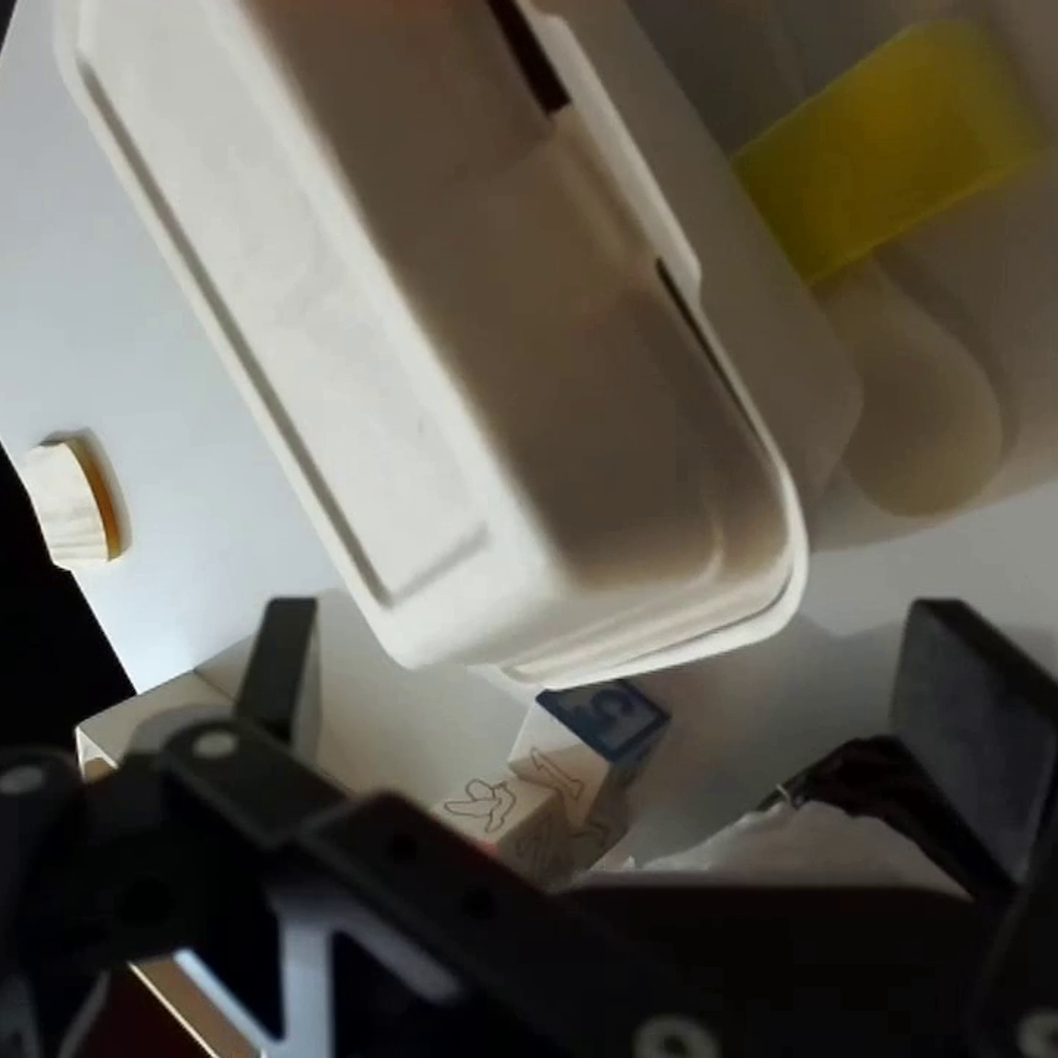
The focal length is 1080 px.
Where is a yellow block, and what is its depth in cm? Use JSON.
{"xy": [913, 134], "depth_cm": 19.6}
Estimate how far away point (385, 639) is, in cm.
27.2
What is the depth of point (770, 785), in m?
0.30
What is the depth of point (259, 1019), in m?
0.11
